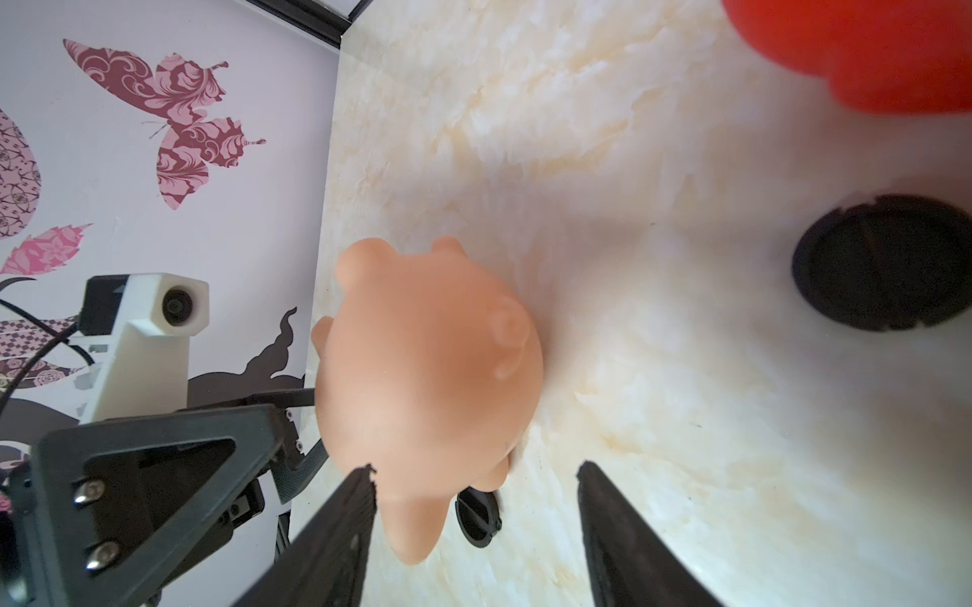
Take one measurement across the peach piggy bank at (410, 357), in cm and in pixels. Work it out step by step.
Physical size ~ 14.7 cm
Edges: (341, 255), (498, 487)
Size in pixels = sqrt((498 - 341)**2 + (487 - 255)**2) = 280 px
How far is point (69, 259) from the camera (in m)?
0.385
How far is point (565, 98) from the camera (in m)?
0.188
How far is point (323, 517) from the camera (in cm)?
7.5
